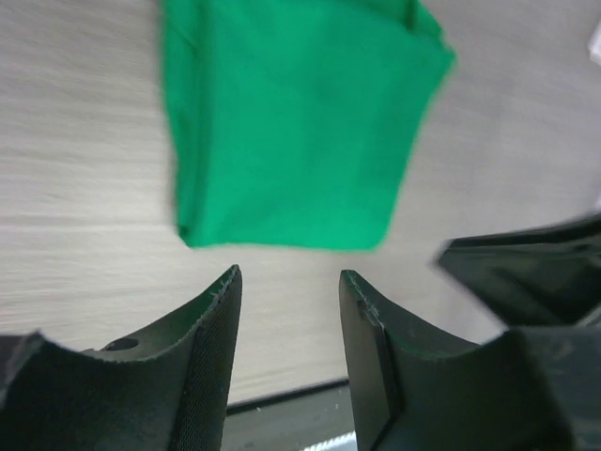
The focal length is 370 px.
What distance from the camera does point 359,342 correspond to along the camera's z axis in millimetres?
95

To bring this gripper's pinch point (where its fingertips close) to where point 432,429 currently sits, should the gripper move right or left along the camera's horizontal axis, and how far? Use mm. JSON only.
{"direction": "right", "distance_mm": 23}

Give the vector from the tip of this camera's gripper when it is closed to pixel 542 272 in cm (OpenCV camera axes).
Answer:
(13.9, 0.7, 5.6)

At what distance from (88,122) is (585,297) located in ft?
1.023

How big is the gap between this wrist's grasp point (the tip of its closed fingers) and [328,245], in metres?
0.228

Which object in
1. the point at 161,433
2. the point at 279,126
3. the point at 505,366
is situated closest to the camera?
the point at 505,366

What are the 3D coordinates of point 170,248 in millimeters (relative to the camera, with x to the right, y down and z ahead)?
(-108, 17, 303)

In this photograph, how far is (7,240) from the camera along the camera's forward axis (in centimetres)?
24.6

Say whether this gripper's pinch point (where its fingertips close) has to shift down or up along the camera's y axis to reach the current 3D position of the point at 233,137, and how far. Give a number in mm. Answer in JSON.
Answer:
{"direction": "up", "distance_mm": 87}

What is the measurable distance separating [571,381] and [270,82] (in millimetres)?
278

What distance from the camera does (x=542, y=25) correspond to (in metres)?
0.380

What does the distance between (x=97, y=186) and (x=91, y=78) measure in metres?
0.071

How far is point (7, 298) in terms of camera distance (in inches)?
10.32

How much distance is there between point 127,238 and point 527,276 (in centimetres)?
27.5

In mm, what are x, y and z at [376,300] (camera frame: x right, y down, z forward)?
(21, 21, 104)

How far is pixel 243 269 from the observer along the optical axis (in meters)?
0.346

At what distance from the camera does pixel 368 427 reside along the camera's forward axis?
0.085 m

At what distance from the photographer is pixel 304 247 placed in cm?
36.5

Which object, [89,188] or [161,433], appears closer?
[161,433]

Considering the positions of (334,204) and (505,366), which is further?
(334,204)

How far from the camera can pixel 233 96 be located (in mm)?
269

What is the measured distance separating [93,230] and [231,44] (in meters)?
0.166

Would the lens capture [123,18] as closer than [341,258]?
Yes

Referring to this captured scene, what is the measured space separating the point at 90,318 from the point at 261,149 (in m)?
0.196

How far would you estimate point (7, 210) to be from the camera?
0.782 ft

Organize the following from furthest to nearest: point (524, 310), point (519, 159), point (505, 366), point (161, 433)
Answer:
point (519, 159) → point (524, 310) → point (161, 433) → point (505, 366)

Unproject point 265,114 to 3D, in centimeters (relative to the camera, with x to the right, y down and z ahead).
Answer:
(-2.8, -8.8, 28.5)
